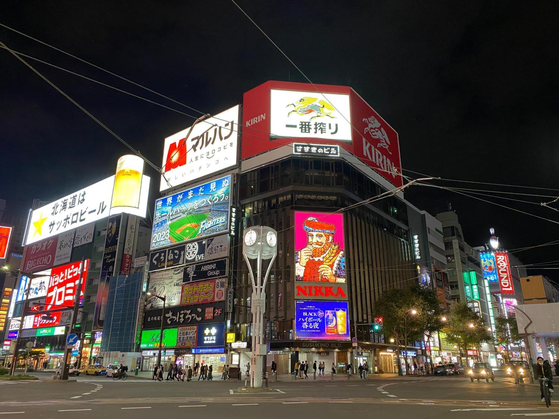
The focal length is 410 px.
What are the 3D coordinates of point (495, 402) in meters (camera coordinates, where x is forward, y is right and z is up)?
(14.05, 7.41, -6.62)

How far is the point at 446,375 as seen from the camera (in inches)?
1826

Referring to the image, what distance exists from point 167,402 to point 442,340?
7170 centimetres

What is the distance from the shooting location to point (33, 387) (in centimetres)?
2123

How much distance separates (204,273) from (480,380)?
114ft

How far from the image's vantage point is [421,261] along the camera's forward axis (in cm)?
7500

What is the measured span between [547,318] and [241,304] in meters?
34.2

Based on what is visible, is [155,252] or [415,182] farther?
[155,252]

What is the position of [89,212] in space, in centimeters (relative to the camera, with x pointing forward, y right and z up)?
(6594, -3059, -47)

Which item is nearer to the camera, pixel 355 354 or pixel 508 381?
pixel 508 381

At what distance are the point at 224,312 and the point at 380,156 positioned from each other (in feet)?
109

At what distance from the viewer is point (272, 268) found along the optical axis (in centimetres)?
5081

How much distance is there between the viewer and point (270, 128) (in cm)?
5397

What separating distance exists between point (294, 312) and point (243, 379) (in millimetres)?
12081

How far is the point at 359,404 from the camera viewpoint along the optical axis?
527 inches

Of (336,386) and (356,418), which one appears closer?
(356,418)

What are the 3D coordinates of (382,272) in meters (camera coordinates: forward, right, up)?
(58.25, 14.68, -8.98)

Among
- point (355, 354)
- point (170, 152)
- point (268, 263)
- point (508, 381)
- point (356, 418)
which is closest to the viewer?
point (356, 418)

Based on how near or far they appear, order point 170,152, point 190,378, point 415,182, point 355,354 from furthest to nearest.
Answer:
point 170,152
point 355,354
point 190,378
point 415,182

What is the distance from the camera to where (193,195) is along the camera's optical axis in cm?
6000

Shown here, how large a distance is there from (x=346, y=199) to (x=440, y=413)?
45345 millimetres

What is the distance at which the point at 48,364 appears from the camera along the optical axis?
65062mm

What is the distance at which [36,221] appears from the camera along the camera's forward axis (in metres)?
78.6
